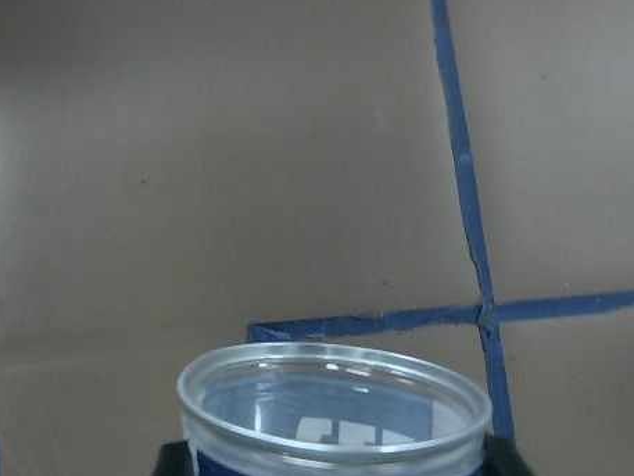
Looking at pixel <407, 81> and pixel <47, 375>, the camera sits closer to pixel <47, 375>.
By my estimate, pixel <379, 186> is 13 inches from the camera.
The scene depth at pixel <181, 235> is 12 inches.
Pixel <121, 304> appears at a camera distance of 12 inches.
The distance from pixel <47, 375> to pixel <181, 235> is 3 inches.
By my estimate, pixel <439, 296> is 13 inches from the camera.
Pixel <631, 473> is at a depth of 13 inches.
